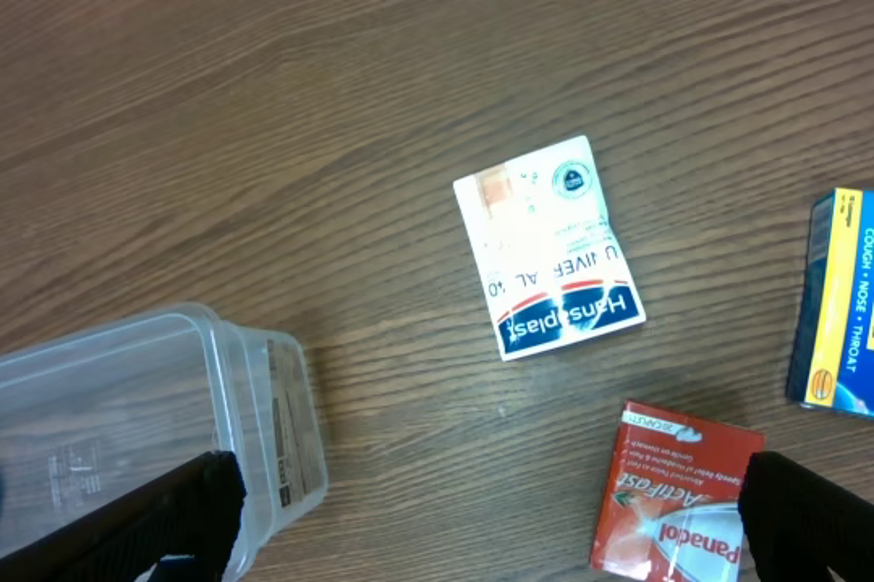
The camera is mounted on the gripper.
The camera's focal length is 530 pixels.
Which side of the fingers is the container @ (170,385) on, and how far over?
left: 219 mm
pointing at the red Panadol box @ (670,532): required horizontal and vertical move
right: 92 mm, down: 148 mm
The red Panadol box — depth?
260 mm
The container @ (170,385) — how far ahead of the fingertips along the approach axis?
228 mm
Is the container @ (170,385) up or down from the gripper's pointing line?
down
